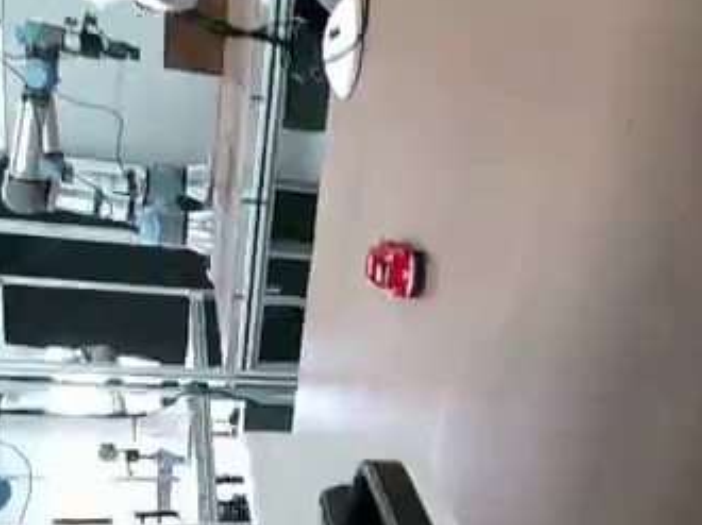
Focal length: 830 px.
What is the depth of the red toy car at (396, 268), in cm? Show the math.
Physical size: about 5.4 cm
Endpoints: (396, 241), (396, 296)
Size in the image = 296 - 241 = 55 px
Depth = focal length * physical size / size in the image = 830 * 5.4 / 55 = 81.5 cm
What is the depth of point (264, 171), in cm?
201.4
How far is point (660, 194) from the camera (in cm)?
40.2
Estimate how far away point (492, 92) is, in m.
0.624
